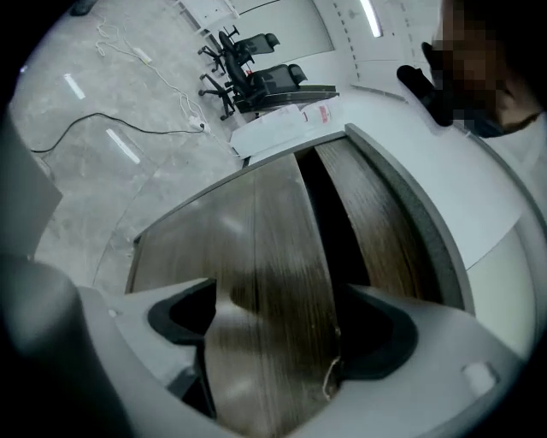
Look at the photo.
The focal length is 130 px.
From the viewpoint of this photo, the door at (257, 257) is 11 cm away.
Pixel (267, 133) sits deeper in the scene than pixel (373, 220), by 112 cm.
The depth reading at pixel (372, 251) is 8 cm.
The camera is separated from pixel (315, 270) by 9 cm.
